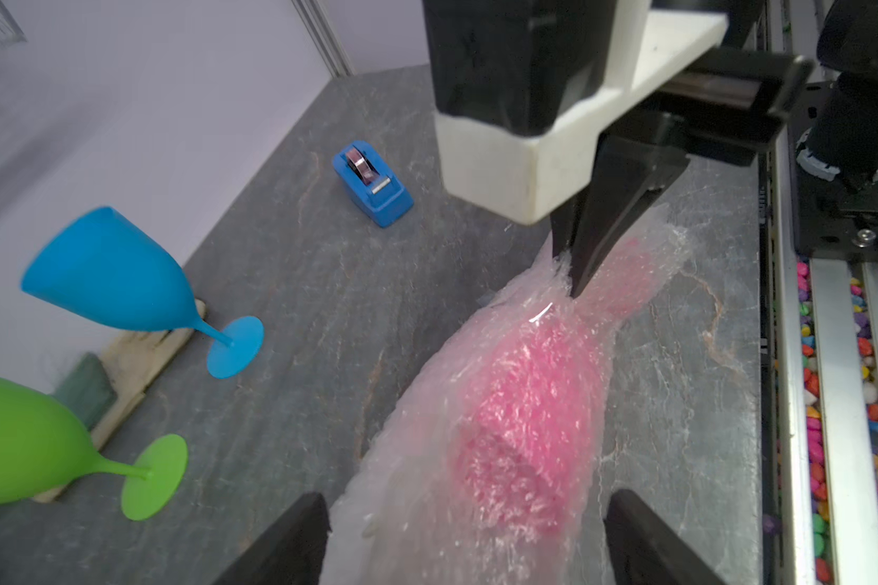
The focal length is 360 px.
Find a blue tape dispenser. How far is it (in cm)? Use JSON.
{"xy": [376, 189], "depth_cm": 41.2}
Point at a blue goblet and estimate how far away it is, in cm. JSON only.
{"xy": [105, 273], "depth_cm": 27.9}
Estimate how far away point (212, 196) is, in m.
0.59
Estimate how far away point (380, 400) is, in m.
0.32
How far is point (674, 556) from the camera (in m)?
0.07
